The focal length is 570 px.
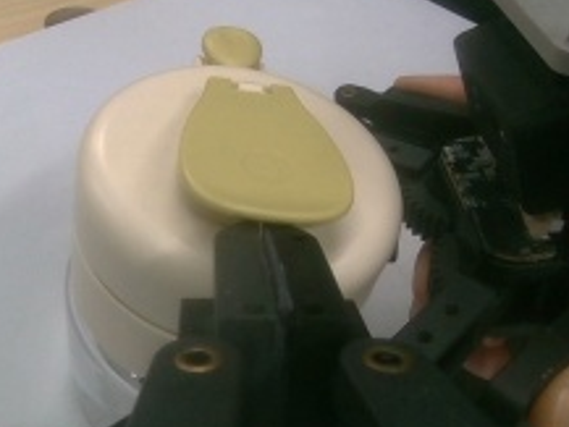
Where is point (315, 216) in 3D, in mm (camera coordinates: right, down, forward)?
(5, 1, 96)

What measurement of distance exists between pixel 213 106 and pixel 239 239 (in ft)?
0.107

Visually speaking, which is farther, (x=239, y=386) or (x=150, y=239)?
(x=150, y=239)

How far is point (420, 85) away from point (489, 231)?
0.067m

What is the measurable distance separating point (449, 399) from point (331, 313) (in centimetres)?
2.0

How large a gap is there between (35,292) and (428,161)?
156 millimetres

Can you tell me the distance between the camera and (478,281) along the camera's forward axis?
13.9 cm

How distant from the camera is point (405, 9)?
484mm

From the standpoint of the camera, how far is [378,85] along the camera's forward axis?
15.52 inches

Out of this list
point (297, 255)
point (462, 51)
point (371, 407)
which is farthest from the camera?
point (462, 51)

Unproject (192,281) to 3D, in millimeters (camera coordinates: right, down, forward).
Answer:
(-15, 11, 93)

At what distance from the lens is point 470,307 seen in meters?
0.134

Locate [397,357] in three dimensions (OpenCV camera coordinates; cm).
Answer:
(1.4, 1.8, 7.5)

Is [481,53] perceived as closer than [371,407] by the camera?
No

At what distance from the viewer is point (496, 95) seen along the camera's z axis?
0.402 ft

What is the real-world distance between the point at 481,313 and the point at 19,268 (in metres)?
0.177

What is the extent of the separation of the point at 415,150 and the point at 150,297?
107mm

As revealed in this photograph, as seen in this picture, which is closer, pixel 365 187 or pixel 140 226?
pixel 140 226

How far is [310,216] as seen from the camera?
0.095m

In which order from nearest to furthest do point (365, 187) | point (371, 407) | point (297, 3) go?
point (371, 407) < point (365, 187) < point (297, 3)

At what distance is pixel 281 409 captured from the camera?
7.8cm

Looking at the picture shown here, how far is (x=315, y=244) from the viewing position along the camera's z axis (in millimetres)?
93

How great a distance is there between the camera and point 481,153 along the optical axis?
16.1 cm
